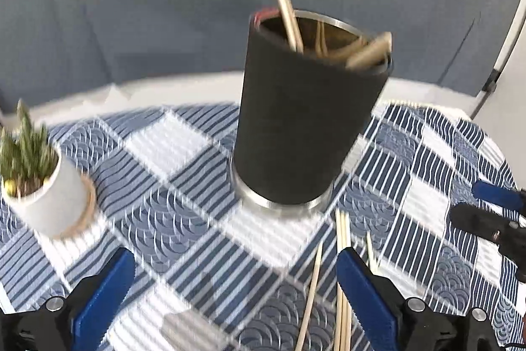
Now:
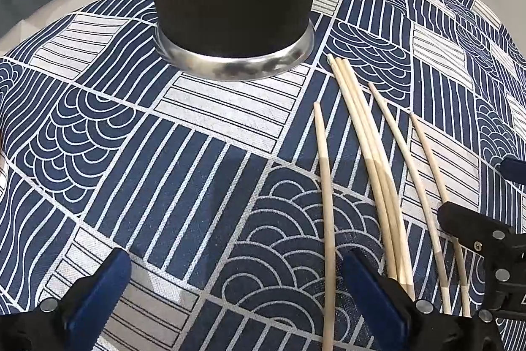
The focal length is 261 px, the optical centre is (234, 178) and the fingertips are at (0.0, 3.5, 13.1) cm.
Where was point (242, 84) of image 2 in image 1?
[277, 221]
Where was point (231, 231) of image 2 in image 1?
[251, 310]
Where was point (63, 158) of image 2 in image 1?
[153, 233]
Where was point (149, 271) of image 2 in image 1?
[202, 320]
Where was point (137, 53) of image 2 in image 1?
[214, 176]
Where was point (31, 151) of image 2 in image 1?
[127, 219]
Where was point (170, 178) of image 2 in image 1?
[224, 273]
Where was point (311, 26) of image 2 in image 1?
[332, 184]
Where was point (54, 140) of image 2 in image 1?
[146, 217]
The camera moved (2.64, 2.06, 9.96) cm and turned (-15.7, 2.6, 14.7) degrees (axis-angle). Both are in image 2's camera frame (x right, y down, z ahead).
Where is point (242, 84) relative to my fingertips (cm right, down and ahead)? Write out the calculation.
Same point in image 1: (277, 221)
Lens distortion: too large to triangulate
Estimated depth ≈ 14.9 cm
Right of the camera ≈ 0.5 cm
Down from the camera ≈ -5.6 cm
From the fingertips = (right, down, depth) - fingertips = (0.5, -5.6, 14.9) - (0.0, 3.5, 13.1) = (0.5, -9.1, 1.8) cm
Between the fingers? no
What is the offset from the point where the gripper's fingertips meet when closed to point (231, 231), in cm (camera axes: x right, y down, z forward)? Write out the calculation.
Same point in image 1: (251, 310)
Lens distortion: too large to triangulate
Estimated depth ≈ 11.9 cm
Right of the camera = (x - centre x) × depth / focal length = (231 - 234) × 11.9 / 261 = -0.1 cm
Down from the camera = (y - centre y) × depth / focal length = (231 - 178) × 11.9 / 261 = 2.4 cm
From the fingertips = (right, down, depth) - fingertips = (-0.1, 2.4, 11.9) - (0.0, 3.5, 13.1) = (-0.1, -1.1, -1.2) cm
Between the fingers? maybe
